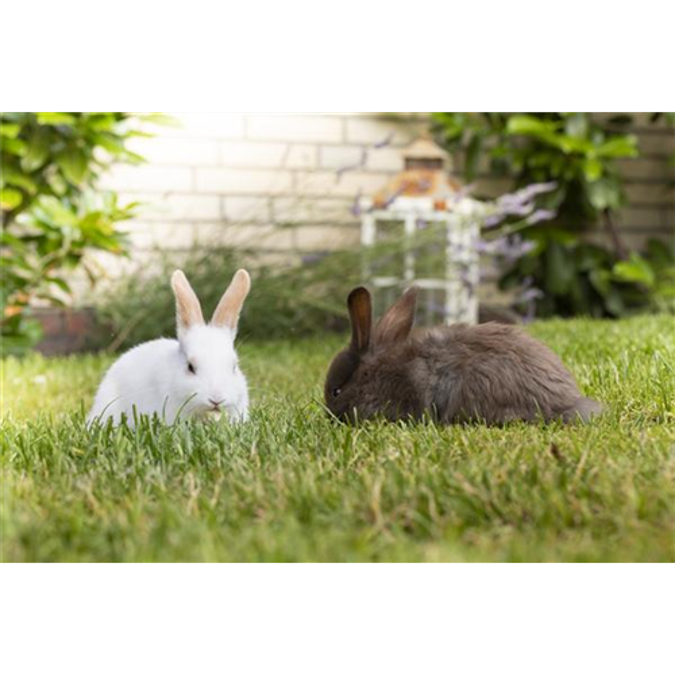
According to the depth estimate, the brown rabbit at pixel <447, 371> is 1.63 m from the camera.
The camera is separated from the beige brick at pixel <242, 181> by 2.74 m.
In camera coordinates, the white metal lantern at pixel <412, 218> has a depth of 2.62 m.
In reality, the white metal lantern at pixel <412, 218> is 0.21 m wide.
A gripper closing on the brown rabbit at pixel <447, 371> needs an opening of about 0.11 m.
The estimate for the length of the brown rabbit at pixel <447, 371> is 0.30 m.
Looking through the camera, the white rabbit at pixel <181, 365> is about 1.56 m away.
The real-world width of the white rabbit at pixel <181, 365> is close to 0.12 m.
